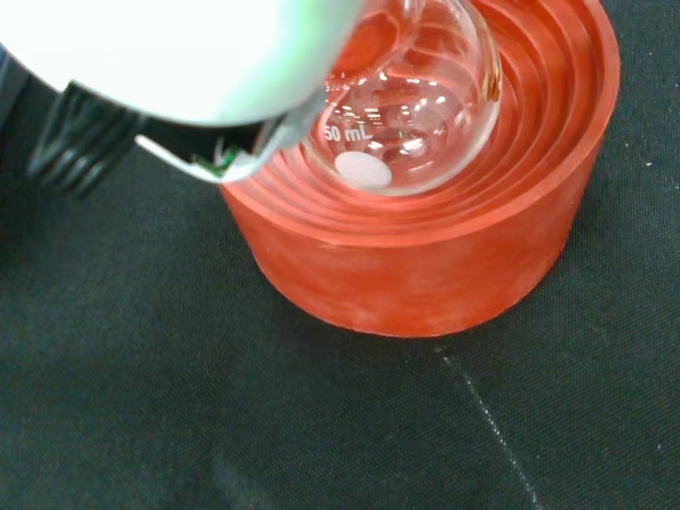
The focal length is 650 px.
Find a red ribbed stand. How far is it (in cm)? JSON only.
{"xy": [430, 265], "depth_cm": 13.0}
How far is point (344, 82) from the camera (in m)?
0.137
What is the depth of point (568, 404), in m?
0.151
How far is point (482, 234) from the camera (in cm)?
12.5
